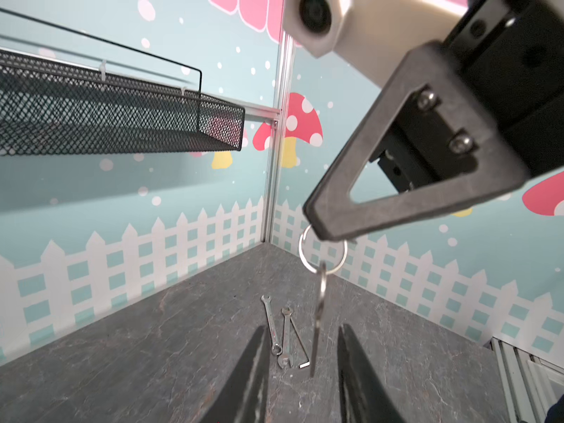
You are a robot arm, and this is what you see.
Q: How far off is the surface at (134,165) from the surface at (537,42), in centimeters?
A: Roughly 60.4 centimeters in a straight line.
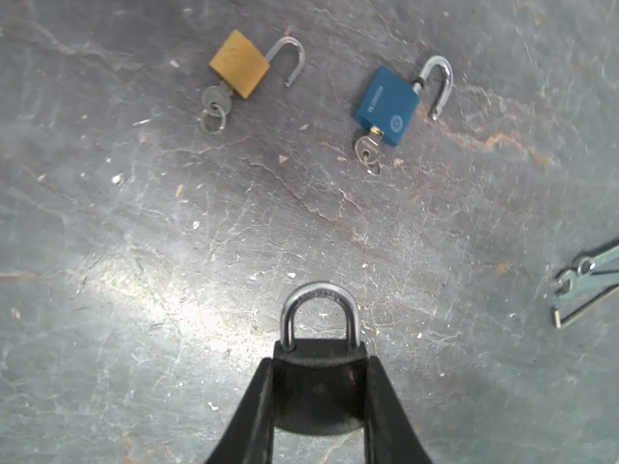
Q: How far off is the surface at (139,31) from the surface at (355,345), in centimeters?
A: Roughly 18.1 centimeters in a straight line.
